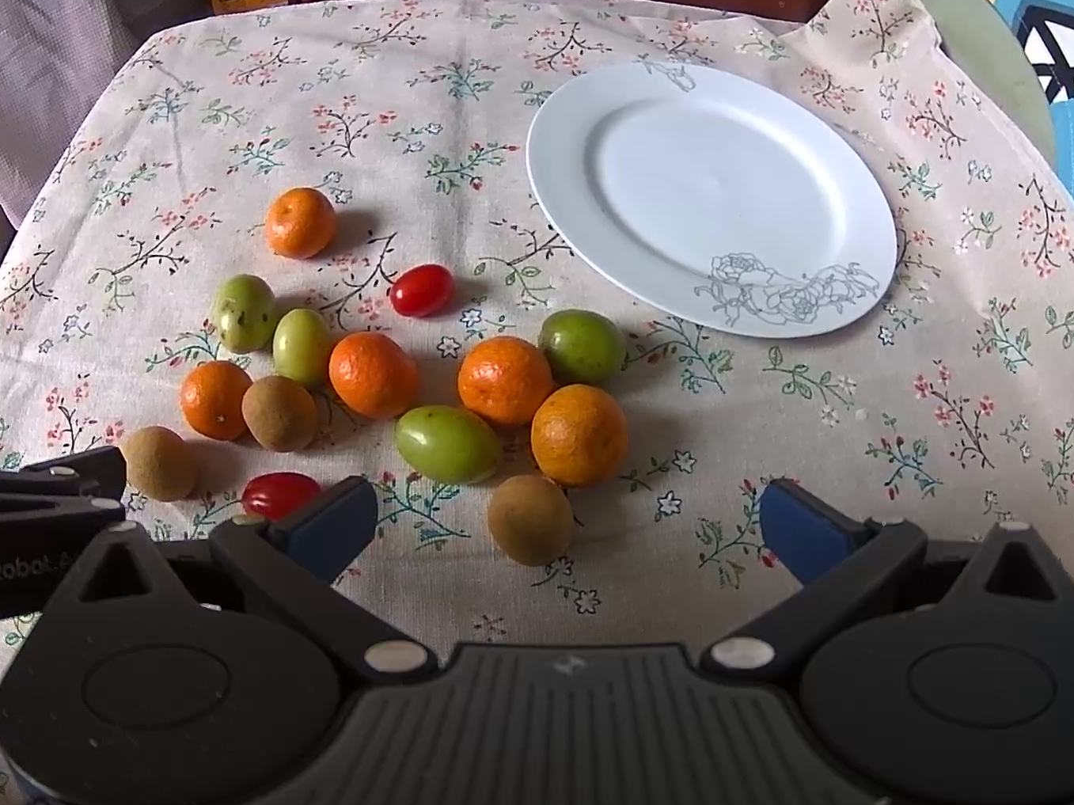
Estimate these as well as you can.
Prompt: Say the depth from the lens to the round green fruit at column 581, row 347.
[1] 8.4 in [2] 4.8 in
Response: 1

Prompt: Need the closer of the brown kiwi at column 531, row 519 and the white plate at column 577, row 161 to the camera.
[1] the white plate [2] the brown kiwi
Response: 2

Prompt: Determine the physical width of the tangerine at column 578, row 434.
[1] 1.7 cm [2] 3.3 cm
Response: 2

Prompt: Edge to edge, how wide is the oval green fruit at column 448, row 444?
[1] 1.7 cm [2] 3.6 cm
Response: 2

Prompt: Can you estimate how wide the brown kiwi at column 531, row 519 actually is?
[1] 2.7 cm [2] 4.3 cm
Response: 1

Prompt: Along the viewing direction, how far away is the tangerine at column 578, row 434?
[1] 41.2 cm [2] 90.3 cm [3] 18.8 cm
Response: 3

